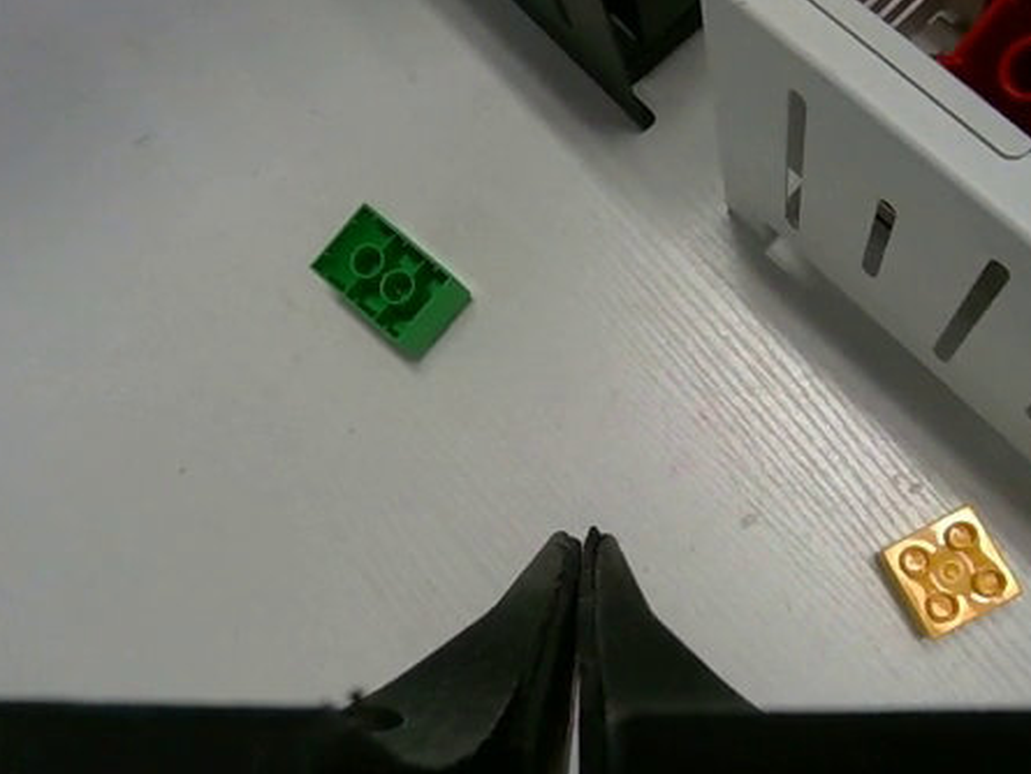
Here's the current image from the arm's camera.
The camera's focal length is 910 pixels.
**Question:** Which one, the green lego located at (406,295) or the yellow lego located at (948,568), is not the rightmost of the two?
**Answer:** The green lego

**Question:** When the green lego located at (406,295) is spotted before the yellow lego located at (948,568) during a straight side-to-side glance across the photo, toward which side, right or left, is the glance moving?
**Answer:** Right

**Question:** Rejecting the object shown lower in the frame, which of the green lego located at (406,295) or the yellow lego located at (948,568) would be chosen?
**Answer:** The green lego

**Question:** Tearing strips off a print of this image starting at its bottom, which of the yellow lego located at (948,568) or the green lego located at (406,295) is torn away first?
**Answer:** The yellow lego

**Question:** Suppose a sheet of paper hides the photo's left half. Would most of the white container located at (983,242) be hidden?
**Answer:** No

